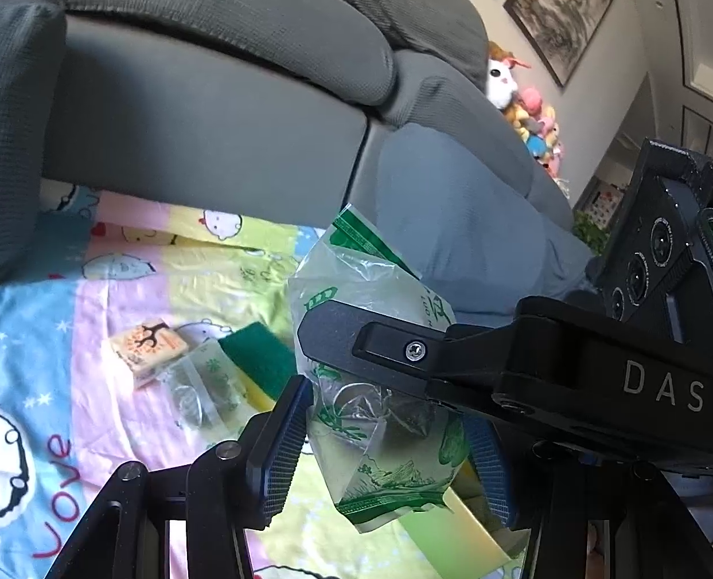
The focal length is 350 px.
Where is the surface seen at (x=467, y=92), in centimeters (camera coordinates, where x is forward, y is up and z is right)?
(74.3, 48.7, 26.4)

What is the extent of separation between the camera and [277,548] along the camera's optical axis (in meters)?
0.197

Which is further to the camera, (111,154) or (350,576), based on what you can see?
(111,154)

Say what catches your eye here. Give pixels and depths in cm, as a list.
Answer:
- small tan packet (148, 347): 27.9 cm

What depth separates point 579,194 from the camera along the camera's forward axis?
75.41 inches

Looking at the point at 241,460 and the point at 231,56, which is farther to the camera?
the point at 231,56

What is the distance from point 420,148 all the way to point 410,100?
13.0 cm

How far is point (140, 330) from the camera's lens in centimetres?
29.1

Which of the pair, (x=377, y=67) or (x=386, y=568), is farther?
(x=377, y=67)

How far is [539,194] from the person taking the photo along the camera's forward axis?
1.177 m

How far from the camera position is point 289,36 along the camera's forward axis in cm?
46.3

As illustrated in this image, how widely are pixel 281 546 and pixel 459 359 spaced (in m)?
0.226

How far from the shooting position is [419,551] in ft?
0.757

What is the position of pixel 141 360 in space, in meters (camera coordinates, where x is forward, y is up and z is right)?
(0.262, -0.061, -0.188)

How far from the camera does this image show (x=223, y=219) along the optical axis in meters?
0.550

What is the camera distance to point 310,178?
65.5 cm

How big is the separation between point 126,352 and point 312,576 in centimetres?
23.5

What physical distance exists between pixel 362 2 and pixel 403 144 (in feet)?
1.050
